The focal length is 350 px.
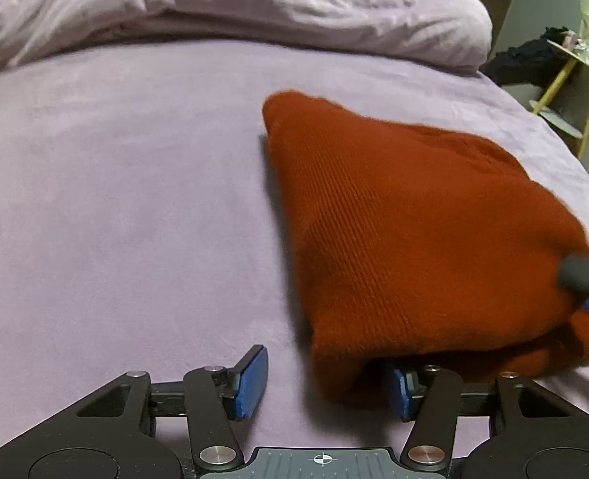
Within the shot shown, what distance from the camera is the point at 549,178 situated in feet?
1.182

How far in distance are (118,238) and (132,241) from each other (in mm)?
10

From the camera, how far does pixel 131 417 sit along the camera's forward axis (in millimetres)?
69

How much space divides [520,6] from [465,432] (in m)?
3.159

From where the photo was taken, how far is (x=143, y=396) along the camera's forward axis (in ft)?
0.263

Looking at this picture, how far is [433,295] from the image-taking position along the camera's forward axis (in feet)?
0.376

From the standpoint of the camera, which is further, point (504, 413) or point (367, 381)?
point (367, 381)

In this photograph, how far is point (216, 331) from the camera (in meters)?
0.172

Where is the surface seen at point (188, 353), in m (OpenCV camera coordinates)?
(-0.052, 0.055, 0.161)

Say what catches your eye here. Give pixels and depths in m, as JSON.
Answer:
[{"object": "yellow-legged side table", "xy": [580, 77], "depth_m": 1.449}, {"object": "purple bed sheet", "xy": [107, 201], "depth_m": 0.235}, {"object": "rust-red knitted garment", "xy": [410, 239], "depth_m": 0.128}, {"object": "rolled purple duvet", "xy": [206, 12], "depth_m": 0.544}]

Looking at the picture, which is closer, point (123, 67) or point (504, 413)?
point (504, 413)

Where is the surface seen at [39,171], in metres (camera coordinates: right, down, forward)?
(-0.230, -0.066, 0.254)

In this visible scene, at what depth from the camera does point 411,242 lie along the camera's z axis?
12.7 cm

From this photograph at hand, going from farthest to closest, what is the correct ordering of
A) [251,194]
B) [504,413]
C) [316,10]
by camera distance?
1. [316,10]
2. [251,194]
3. [504,413]

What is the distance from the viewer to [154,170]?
26.6cm

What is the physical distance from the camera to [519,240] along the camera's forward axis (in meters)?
0.139

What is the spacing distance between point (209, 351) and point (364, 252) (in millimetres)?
91

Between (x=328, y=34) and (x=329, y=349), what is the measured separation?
0.631 m
